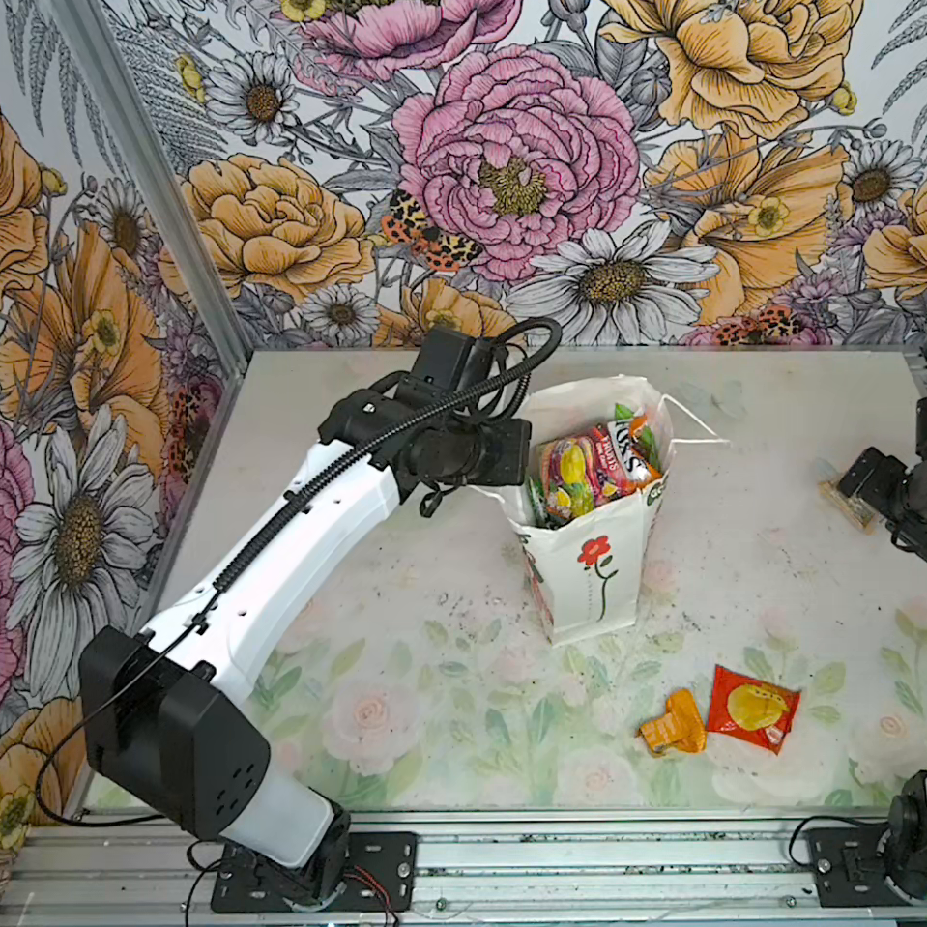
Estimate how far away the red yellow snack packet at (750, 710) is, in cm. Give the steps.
True span ≈ 9.8 cm
Opposite edges: (708, 697), (793, 723)
Span in the image = sqrt((793 - 708)^2 + (723 - 697)^2) = 89 px
Focal length ≈ 730 px
Depth = focal length * true span / span in the image = 730 * 9.8 / 89 = 80.4 cm
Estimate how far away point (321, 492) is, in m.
0.504
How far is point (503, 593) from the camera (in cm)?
95.7
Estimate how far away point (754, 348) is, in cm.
129.4
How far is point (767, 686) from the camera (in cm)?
87.4
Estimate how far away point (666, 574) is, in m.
0.976
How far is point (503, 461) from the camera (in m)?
0.704
